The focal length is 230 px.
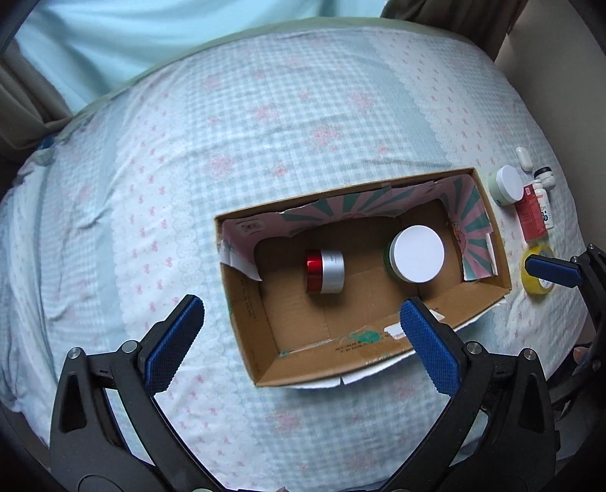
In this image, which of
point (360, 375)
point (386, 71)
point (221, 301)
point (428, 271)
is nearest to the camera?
point (360, 375)

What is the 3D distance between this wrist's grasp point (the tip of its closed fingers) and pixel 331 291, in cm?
13.3

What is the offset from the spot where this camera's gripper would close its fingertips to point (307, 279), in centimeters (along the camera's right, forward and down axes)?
(0.5, 12.1, 1.7)

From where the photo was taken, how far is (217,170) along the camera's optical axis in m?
0.327

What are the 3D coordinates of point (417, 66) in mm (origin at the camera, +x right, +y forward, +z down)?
(252, 371, -364)

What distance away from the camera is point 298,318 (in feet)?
0.916

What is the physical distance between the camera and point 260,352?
0.701 ft

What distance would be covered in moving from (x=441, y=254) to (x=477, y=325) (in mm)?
163

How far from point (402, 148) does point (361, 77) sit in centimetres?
17.1

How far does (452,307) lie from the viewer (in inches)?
8.65

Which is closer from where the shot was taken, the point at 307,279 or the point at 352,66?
the point at 307,279

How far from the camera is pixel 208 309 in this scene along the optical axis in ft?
0.934

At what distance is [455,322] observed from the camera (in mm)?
190

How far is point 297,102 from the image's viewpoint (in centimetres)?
35.0

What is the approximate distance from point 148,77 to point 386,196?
0.600 m

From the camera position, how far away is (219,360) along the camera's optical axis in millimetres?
269

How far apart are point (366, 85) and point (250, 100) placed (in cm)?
21.1

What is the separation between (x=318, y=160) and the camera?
12.84 inches

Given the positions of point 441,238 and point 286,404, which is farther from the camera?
point 441,238

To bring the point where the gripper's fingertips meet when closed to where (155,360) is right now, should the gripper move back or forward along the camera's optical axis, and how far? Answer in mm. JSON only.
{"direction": "back", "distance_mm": 69}

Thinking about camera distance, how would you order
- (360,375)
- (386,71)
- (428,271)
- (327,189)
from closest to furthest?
1. (360,375)
2. (428,271)
3. (327,189)
4. (386,71)

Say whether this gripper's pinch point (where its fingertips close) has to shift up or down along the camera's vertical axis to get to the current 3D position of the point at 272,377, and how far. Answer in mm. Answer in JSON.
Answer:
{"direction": "down", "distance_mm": 101}

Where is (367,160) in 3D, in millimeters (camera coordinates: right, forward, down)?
(94, 324, -106)

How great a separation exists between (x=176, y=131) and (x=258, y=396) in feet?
1.472

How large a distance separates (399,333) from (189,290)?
271 millimetres

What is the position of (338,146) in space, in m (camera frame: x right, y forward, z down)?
(0.052, 0.330, -0.129)
